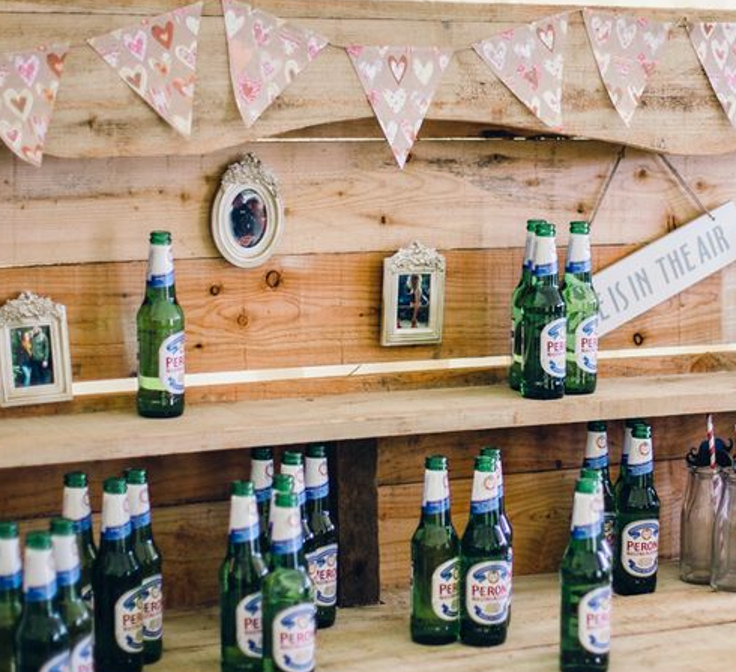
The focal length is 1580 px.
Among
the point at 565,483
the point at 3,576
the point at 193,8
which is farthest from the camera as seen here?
the point at 565,483

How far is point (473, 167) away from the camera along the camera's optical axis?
270 cm

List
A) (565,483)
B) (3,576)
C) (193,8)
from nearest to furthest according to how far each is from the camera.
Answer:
(3,576) → (193,8) → (565,483)

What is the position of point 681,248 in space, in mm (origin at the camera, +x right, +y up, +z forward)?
(567, 158, 2842)

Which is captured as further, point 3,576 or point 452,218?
point 452,218

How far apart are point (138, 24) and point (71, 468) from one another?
0.71 m

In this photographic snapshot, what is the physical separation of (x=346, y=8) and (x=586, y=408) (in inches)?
29.6

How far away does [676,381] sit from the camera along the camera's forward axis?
9.16ft

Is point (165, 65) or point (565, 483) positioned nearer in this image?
point (165, 65)

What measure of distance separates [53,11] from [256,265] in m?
0.52

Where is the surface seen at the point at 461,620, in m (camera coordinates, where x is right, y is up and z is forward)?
(0.15, -0.44, 2.45)

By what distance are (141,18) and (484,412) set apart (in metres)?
0.81

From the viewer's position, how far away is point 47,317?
8.03 ft

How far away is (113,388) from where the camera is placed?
253 cm

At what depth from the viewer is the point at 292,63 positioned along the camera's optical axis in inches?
96.7

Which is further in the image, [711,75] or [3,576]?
[711,75]

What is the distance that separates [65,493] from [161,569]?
0.33 meters

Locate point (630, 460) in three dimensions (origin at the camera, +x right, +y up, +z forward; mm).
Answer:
(447, -213, 2680)

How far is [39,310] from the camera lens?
8.01ft

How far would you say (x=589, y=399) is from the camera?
2598 millimetres

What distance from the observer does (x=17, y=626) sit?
203 cm

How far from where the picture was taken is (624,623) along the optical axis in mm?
2554

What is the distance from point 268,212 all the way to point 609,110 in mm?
607
